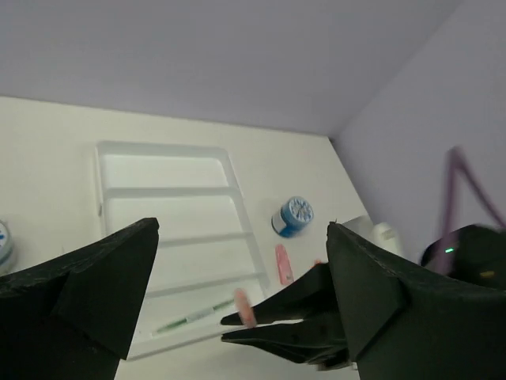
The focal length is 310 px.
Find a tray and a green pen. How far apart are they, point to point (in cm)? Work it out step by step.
Tray: pixel (182, 185), depth ≈ 62.6 cm
Green pen: pixel (201, 314), depth ≈ 50.2 cm
Difference across the image ≈ 22.0 cm
Depth difference = 62.6 - 50.2 = 12.4 cm
Total distance = √(difference across the image² + depth difference²) = √(22.0² + 12.4²) = 25.3 cm
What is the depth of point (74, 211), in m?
0.504
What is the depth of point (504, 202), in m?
0.632
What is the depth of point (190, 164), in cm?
66.9
